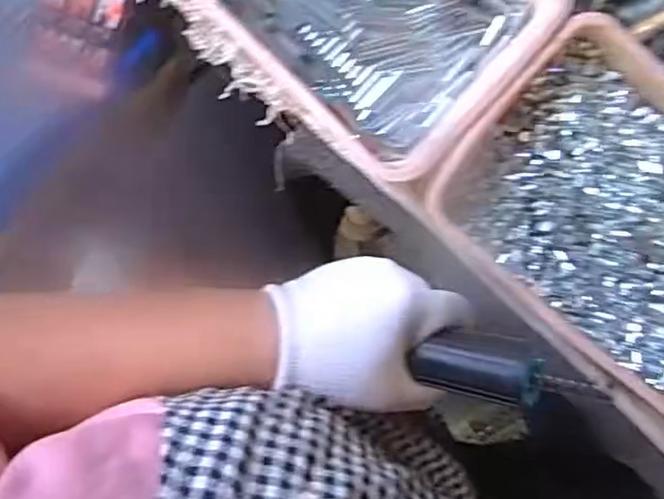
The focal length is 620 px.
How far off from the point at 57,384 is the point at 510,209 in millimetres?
258

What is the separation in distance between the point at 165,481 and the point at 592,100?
0.943 ft

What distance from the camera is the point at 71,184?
516mm

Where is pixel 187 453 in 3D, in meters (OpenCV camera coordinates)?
(-0.055, 0.077, 0.237)

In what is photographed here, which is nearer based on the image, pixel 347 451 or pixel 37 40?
pixel 347 451

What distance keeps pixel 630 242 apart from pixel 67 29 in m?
0.438

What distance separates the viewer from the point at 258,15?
0.330 m

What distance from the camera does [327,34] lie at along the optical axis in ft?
1.124

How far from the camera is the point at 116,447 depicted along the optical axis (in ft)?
0.765

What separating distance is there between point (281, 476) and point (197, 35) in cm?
24.3

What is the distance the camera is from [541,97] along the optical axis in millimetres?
342

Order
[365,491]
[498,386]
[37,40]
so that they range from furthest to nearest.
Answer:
[37,40], [498,386], [365,491]

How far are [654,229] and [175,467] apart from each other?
28.7cm

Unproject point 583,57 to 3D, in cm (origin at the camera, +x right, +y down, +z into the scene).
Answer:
(13.6, -10.5, 33.9)

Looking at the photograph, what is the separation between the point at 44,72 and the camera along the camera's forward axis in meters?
0.499

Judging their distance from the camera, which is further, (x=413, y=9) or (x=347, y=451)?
(x=413, y=9)

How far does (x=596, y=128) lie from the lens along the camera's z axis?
1.147 feet

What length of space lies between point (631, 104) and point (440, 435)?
0.341m

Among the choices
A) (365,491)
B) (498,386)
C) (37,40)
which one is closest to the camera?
(365,491)

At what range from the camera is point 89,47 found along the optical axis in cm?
49.5

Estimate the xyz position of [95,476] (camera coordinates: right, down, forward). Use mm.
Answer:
(-81, 78, 215)

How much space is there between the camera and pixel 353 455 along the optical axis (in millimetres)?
287
